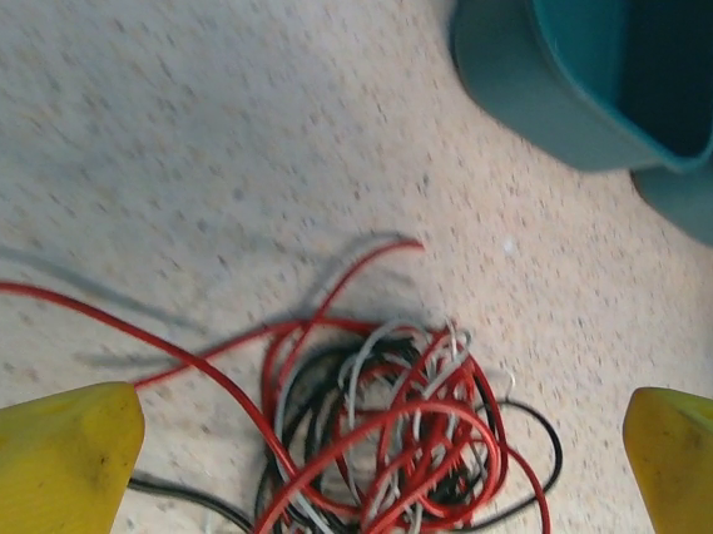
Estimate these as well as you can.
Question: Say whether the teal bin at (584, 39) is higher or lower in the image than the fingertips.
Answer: The teal bin at (584, 39) is higher in the image.

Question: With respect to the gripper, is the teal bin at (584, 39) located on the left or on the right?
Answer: My answer: right.

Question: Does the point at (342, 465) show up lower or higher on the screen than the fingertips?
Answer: In the photo, the point at (342, 465) appears lower than the fingertips.

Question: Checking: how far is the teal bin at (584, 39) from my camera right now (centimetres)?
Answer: 33.0 cm, roughly.

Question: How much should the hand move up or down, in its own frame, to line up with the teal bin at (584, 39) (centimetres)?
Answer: Move the gripper 4.0 cm up.

